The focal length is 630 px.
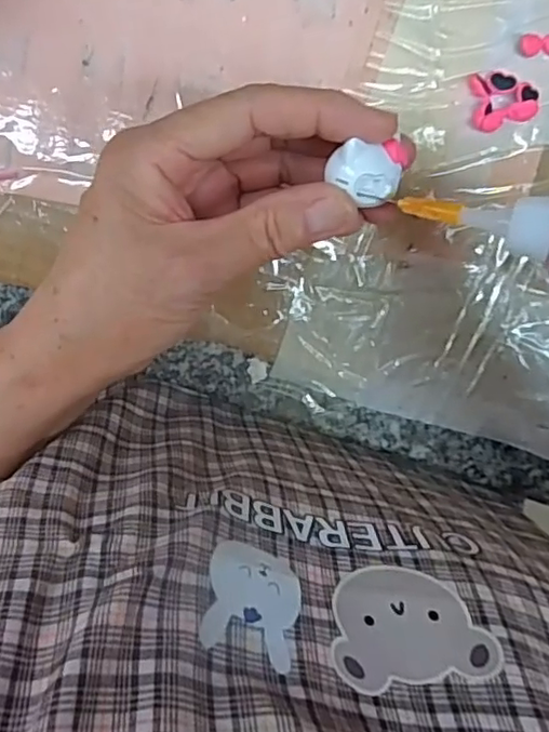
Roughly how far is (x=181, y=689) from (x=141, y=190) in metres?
0.143

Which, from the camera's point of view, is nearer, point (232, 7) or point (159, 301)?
point (159, 301)

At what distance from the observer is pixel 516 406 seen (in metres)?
0.335

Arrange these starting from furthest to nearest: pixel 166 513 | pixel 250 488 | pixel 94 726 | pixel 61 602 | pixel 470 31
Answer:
pixel 470 31, pixel 250 488, pixel 166 513, pixel 61 602, pixel 94 726

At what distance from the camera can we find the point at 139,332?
198 millimetres

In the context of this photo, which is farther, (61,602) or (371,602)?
(371,602)

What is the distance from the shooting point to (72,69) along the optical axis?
0.849ft

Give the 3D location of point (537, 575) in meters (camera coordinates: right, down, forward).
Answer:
(0.090, 0.073, 0.260)

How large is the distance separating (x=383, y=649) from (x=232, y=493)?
6.7cm

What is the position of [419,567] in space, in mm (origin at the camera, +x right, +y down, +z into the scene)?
(46, 68, 243)

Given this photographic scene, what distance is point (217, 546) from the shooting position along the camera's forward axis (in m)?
0.217

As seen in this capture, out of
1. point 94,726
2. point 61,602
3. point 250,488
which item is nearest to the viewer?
point 94,726

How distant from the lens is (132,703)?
0.176m

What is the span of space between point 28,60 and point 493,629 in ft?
0.927

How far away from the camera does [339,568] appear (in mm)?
236

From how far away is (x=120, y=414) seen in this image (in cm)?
27.8

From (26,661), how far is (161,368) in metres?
0.157

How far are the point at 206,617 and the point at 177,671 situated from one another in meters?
0.020

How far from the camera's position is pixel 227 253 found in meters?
0.196

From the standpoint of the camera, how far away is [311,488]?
0.875 feet

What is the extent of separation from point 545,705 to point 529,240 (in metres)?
0.136

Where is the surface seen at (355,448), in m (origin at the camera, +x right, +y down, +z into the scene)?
(0.035, 0.038, 0.333)

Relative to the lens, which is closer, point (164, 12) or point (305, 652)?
point (305, 652)
